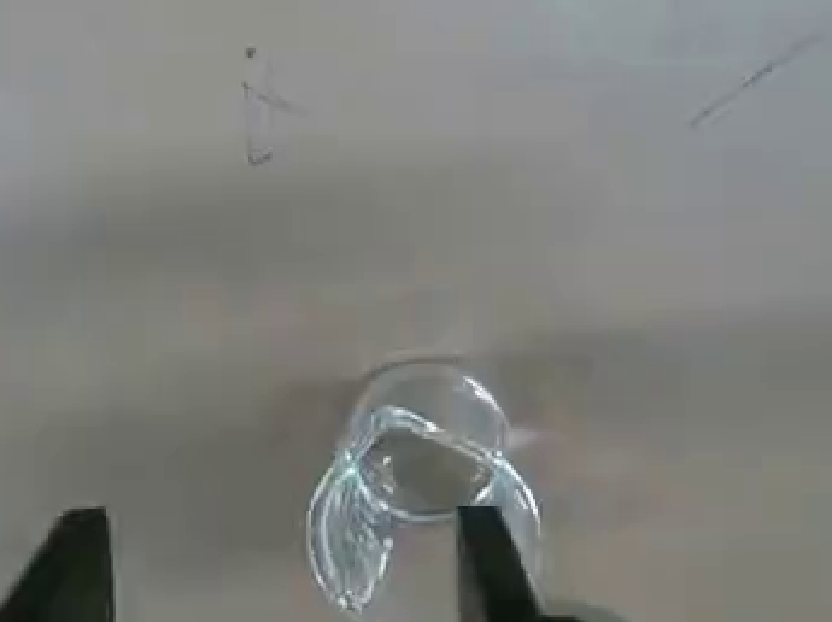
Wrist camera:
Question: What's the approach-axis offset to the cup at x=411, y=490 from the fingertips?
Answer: 9.7 cm

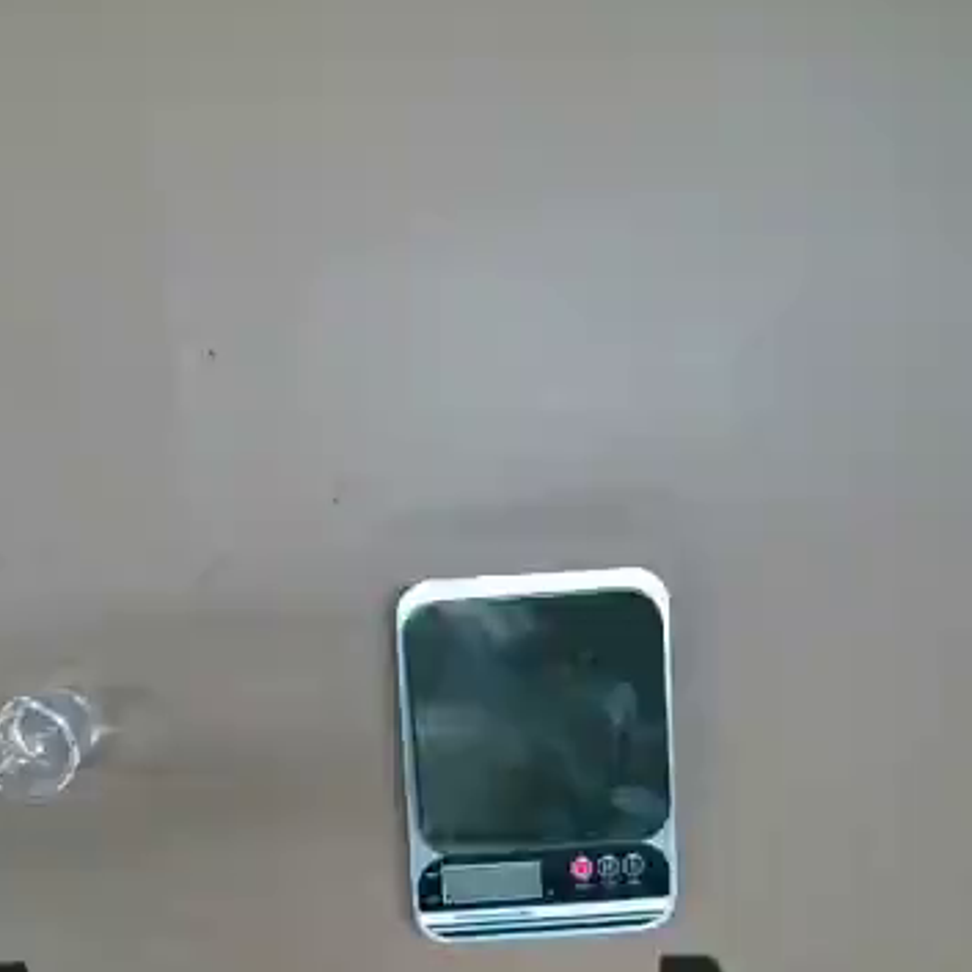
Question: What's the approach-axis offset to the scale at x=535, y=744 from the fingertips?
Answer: 41.7 cm

